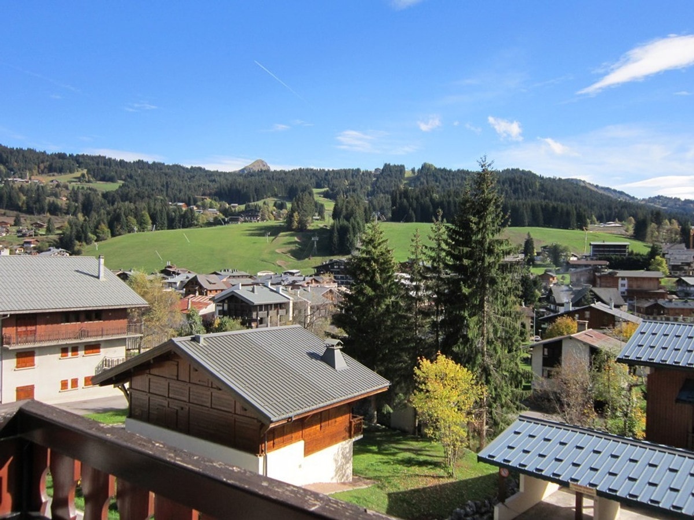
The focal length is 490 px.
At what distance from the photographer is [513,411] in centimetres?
2609

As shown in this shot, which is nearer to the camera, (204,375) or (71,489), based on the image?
(71,489)

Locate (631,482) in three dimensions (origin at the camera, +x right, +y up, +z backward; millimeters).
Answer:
(8023, -6264, -13883)

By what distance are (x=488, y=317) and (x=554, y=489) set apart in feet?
30.8

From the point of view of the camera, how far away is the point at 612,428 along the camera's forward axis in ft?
87.6

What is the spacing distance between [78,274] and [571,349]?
3772cm

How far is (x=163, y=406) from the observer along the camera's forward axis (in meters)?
18.4

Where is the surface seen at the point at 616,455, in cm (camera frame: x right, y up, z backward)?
(830, -603, -1519)

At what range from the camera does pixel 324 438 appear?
18.0 metres

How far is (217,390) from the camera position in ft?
55.2

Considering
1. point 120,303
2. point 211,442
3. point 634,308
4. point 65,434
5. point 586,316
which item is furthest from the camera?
point 634,308

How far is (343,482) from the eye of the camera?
19.1 m

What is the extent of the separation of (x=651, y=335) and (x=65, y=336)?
30025 millimetres

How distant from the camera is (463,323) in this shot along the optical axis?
86.2ft

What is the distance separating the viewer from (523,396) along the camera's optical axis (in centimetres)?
2675

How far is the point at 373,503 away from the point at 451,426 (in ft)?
19.0

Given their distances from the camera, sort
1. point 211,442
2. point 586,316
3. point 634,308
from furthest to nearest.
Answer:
point 634,308
point 586,316
point 211,442

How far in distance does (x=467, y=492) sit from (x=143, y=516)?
21.2m

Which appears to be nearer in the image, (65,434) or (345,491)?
(65,434)

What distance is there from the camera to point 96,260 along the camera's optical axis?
3356 centimetres

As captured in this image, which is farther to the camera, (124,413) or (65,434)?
(124,413)

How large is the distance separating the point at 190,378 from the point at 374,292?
13988mm

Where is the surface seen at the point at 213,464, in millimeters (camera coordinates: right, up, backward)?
(-502, -772, -1856)
